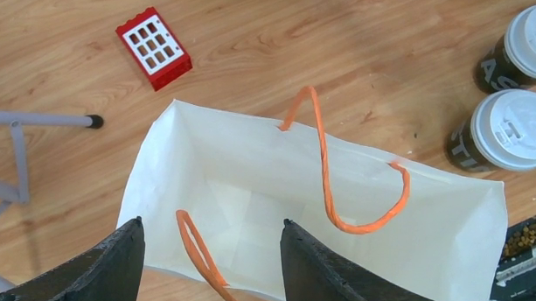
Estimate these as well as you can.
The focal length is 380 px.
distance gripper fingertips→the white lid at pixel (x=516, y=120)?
0.416 m.

